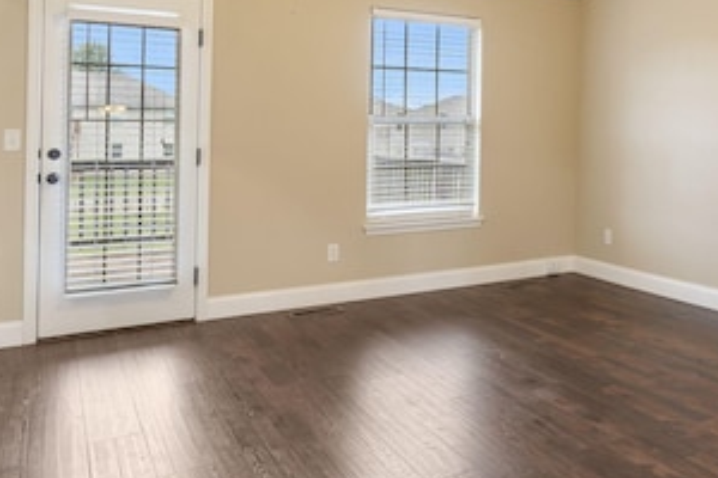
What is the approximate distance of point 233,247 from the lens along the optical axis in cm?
512

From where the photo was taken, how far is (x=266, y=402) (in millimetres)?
3647

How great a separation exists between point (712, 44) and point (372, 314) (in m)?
3.12

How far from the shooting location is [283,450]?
3.13 m

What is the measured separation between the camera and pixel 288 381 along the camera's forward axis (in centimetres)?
390

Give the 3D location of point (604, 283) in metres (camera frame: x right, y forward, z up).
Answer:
(2.07, 5.76, -0.39)

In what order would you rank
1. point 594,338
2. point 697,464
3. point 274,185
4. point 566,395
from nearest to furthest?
point 697,464, point 566,395, point 594,338, point 274,185

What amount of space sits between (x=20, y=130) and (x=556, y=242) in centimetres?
406

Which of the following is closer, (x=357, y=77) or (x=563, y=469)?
(x=563, y=469)

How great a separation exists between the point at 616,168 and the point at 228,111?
3.09 m

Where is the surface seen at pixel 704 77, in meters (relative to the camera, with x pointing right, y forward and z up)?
(2.52, 4.66, 1.16)

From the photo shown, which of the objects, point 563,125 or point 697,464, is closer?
point 697,464

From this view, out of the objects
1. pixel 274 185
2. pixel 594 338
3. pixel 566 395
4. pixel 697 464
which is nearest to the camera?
pixel 697 464

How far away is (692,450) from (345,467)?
4.59ft

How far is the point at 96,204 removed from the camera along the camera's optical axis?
4.83m

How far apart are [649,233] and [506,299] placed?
1.28 m

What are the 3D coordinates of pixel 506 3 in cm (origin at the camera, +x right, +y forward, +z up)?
(123, 563, 198)

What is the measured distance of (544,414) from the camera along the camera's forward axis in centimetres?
327

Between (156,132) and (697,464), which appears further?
(156,132)

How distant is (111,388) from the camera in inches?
157

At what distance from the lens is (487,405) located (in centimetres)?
343

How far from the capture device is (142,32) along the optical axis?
4741 millimetres

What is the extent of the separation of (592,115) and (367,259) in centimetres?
233
